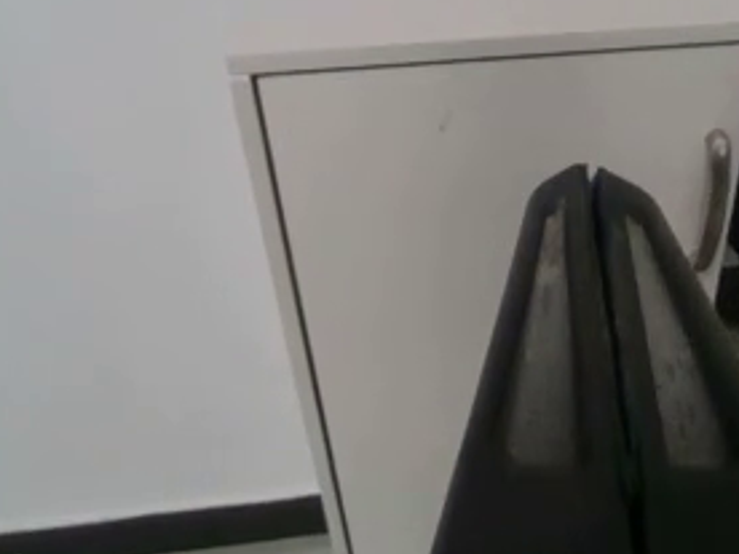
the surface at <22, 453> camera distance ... 910 millimetres
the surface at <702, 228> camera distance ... 425 millimetres
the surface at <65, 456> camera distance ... 916 millimetres
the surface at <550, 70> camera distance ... 368 millimetres
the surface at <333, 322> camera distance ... 445 millimetres
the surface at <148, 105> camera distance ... 673 millimetres
